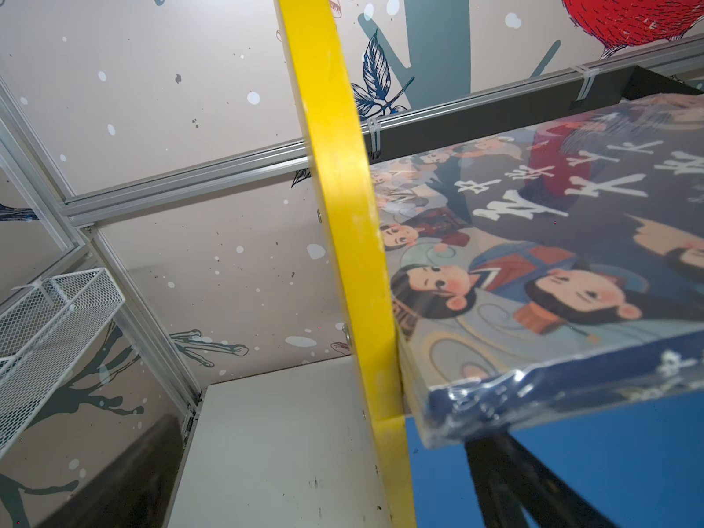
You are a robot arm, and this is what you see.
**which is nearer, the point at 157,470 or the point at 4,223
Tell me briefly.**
The nearer one is the point at 157,470.

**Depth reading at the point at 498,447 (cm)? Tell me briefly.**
Maybe 8.3 cm.

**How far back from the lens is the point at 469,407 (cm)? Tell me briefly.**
7.9 cm from the camera.

